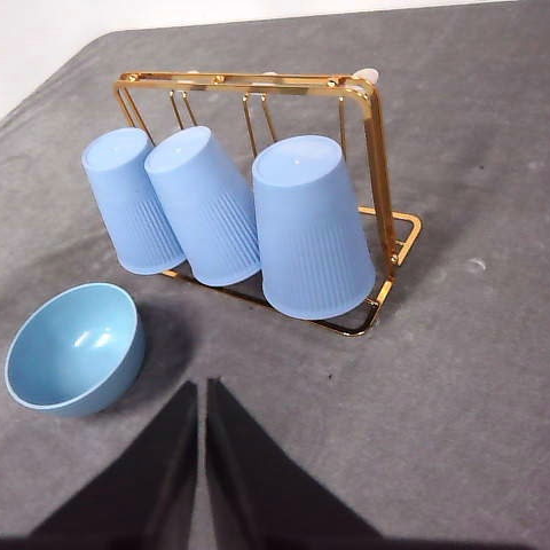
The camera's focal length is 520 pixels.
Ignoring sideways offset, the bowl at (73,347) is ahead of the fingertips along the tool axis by 31.1 cm.
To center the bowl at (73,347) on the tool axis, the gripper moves 11.5 cm to the left and 16.2 cm down.
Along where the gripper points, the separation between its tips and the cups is 20.3 cm.
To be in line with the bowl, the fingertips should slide 11.5 cm to the left.
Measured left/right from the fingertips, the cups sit 6.9 cm to the right.
